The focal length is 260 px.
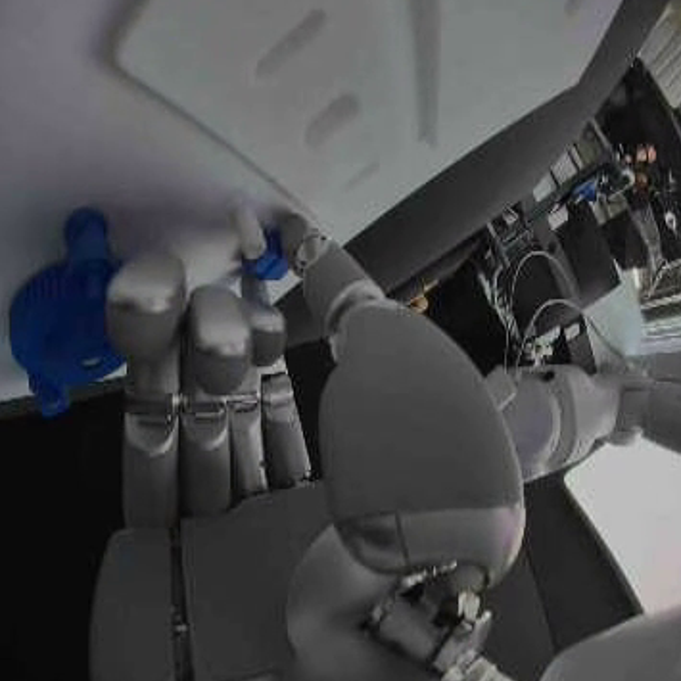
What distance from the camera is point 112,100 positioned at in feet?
0.102

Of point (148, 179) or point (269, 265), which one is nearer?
point (148, 179)

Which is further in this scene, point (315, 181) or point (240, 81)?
point (315, 181)

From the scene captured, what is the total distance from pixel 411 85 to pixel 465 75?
0.107ft

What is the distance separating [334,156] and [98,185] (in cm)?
7.8

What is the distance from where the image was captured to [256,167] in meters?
0.078

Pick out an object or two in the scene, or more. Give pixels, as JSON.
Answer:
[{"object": "board", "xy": [31, 89]}]

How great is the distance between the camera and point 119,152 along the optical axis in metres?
0.042

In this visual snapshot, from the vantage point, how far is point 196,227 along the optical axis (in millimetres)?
85

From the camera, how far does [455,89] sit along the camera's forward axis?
0.086 metres

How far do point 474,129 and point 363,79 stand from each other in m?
0.106

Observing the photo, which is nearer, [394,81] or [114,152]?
[114,152]

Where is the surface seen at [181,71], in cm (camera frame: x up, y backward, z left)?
(4.3, -3.4, 3.0)

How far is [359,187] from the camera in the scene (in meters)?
0.119

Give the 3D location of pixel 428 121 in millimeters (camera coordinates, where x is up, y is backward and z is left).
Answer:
(79, -99, -42)

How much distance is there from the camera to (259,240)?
0.091 meters

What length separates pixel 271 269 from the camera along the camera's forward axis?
12.8 cm

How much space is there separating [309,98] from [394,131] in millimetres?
49
